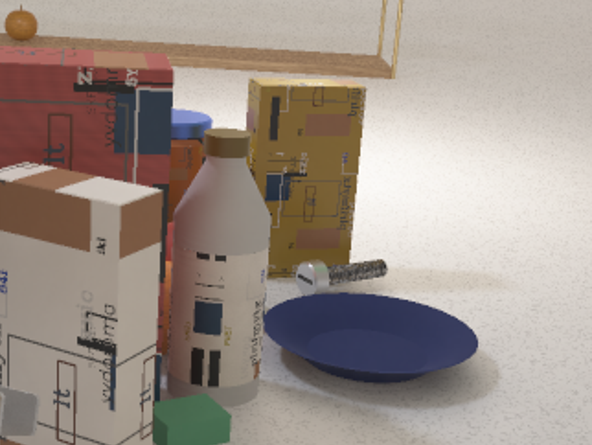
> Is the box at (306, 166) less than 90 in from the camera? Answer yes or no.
Yes
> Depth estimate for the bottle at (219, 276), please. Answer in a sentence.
From the lens, the bottle at (219, 276) is about 28.9 in away.
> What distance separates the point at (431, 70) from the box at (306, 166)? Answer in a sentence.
The Euclidean distance from the point at (431, 70) to the box at (306, 166) measures 53.1 in.
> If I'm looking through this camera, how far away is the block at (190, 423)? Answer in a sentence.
The distance between the lens and the block at (190, 423) is 27.3 in.
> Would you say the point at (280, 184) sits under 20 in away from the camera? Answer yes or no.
No
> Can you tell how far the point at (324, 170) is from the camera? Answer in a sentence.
From the viewpoint of this photo, the point at (324, 170) is 39.7 in away.
